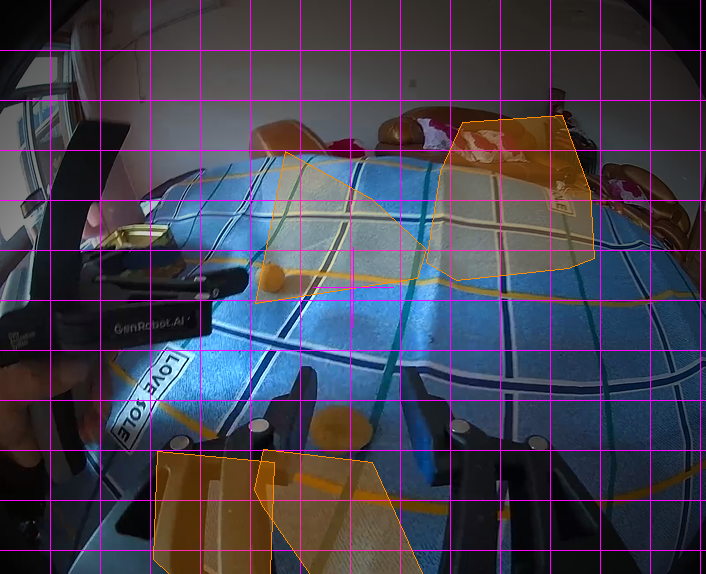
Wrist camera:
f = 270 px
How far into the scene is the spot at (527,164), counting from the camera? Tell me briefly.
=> The camera depth at the spot at (527,164) is 200 centimeters.
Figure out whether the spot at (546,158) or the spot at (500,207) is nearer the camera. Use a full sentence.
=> Of the spot at (500,207) and the spot at (546,158), nearest the camera position is the spot at (500,207).
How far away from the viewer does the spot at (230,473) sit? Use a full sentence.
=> From the viewpoint of this photo, the spot at (230,473) is 5 centimeters away.
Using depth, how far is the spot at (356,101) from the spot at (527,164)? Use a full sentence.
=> The actual distance between the spot at (356,101) and the spot at (527,164) is close to 174 centimeters.
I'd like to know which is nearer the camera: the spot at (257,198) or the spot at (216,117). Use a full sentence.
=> In the comparison between the spot at (257,198) and the spot at (216,117), the closer to the camera is the spot at (257,198).
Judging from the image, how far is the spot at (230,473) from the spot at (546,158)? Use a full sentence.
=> The 3D distance between the spot at (230,473) and the spot at (546,158) comes to 343 centimeters.
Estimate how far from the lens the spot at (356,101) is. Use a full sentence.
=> From where the picture was taken, the spot at (356,101) is about 199 centimeters away.
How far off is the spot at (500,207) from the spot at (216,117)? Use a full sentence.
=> distance from the spot at (216,117) to the spot at (500,207) is roughly 248 centimeters
